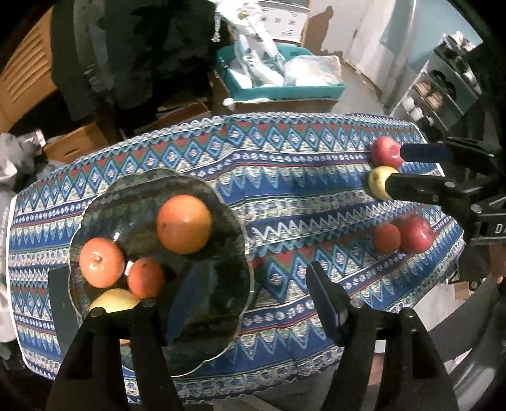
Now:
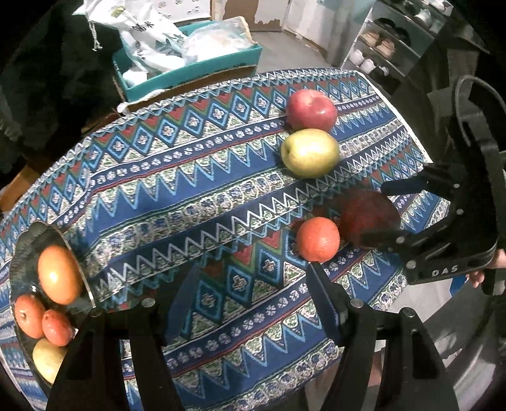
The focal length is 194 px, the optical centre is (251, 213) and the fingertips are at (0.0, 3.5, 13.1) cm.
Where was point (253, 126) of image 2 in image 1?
[349, 154]
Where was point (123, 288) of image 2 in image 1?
[263, 245]
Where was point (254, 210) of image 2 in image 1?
[350, 212]
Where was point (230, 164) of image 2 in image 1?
[336, 177]
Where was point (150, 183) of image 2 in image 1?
[285, 173]
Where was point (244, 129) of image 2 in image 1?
[343, 154]
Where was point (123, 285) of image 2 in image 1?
[263, 243]
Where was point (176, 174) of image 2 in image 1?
[303, 172]
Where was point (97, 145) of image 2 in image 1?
[238, 127]
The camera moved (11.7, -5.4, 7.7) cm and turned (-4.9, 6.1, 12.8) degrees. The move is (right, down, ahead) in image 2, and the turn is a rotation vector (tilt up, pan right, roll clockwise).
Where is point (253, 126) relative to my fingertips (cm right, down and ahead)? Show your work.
Same point in image 1: (349, 154)
Lens distortion: too large to triangulate
Depth ~ 25.5 cm
Right of the camera ~ 0.3 cm
Down from the camera ~ -12.2 cm
From the fingertips = (right, down, depth) - fingertips = (0.3, -12.2, 25.5) - (0.0, 3.5, 13.1) = (0.3, -15.7, 12.4) cm
Between the fingers? no
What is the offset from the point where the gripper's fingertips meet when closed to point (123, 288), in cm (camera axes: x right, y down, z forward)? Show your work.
Same point in image 1: (263, 245)
Lens distortion: too large to triangulate
Depth ~ 14.5 cm
Right of the camera ~ -12.2 cm
Down from the camera ~ 7.2 cm
From the fingertips = (right, down, depth) - fingertips = (-12.2, 7.2, 14.5) - (0.0, 3.5, 13.1) = (-12.2, 3.7, 1.4) cm
Between the fingers? no
